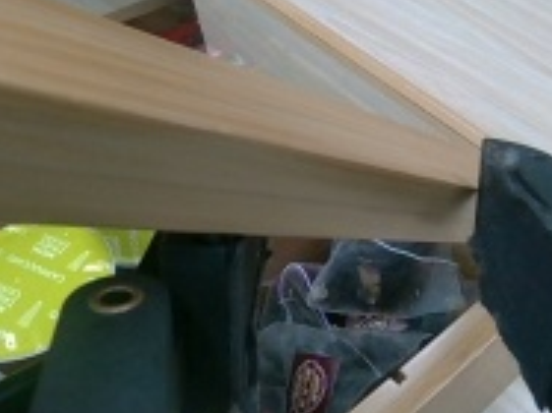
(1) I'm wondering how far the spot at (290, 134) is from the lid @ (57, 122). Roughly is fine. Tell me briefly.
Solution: My estimate is 28 mm.
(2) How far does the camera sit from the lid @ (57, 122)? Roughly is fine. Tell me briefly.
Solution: That's 53 mm.
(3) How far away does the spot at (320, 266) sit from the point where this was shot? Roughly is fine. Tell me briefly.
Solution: Roughly 229 mm.
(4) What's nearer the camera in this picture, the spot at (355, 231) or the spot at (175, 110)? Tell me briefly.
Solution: The nearer one is the spot at (175, 110).
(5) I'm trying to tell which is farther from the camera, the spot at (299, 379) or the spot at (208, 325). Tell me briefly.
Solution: It's the spot at (299, 379).
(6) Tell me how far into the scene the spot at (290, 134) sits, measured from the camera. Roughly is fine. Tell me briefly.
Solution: Maybe 73 mm.
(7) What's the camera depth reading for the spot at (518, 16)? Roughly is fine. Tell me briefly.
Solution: It's about 424 mm away.
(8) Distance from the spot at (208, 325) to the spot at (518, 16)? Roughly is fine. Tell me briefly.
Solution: Around 414 mm, point to point.
